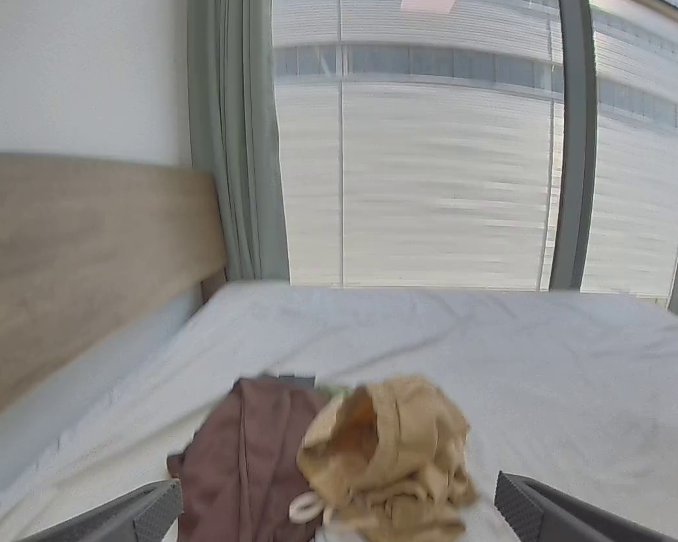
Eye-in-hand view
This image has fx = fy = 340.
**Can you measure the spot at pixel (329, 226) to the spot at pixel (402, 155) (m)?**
around 0.456 m

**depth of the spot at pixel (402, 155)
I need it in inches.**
around 58.1 in

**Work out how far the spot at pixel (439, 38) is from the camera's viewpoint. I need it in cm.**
around 137.6 cm

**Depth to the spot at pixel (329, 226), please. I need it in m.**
around 1.528 m

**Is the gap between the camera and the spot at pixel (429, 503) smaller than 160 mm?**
no

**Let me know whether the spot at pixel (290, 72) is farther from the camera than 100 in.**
no

